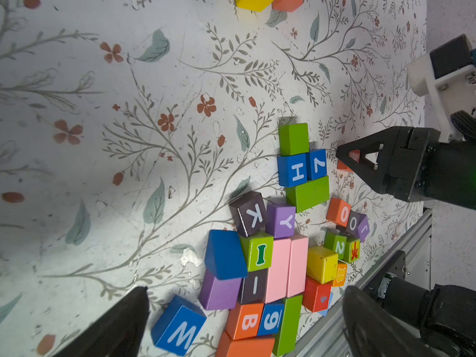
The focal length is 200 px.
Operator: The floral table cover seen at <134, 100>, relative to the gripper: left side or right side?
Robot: Left
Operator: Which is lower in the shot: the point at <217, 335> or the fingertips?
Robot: The point at <217, 335>
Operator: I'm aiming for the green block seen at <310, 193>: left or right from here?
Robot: Right
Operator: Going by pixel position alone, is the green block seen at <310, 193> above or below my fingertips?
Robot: Above
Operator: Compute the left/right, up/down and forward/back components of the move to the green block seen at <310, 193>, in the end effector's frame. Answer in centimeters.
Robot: Right by 6.5 cm, down by 3.3 cm, forward by 14.5 cm
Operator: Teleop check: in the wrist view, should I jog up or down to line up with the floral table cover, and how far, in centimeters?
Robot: Up by 7.0 cm
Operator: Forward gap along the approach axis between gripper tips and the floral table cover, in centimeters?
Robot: 9.2 cm
